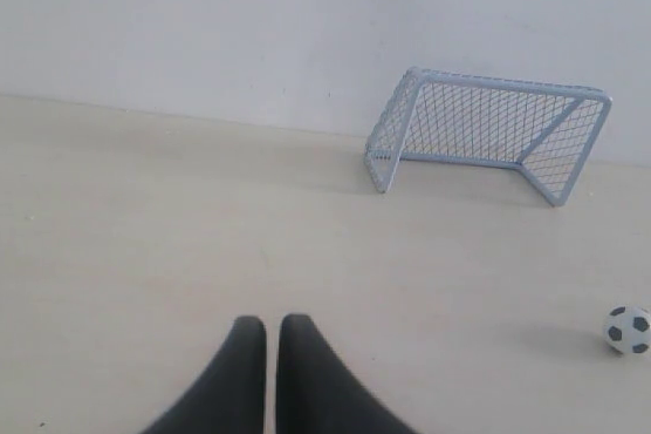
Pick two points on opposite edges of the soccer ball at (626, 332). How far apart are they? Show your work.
True size ≈ 3.3 cm
Opposite edges: (626, 306), (626, 353)
Size in the image = 353 - 306 = 47 px
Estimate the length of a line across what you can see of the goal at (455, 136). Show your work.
True size ≈ 22.4 cm
Opposite edges: (374, 127), (589, 151)
Size in the image = sqrt((589 - 374)^2 + (151 - 127)^2) = 216 px
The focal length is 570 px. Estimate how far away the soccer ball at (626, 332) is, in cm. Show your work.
Depth = focal length * true size / size in the image = 570 * 3.3 / 47 = 40.0 cm
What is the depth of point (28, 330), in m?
0.376
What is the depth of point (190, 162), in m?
0.604
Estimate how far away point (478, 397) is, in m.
0.370
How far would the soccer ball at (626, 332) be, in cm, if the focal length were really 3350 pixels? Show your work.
Depth = focal length * true size / size in the image = 3350 * 3.3 / 47 = 235.2 cm
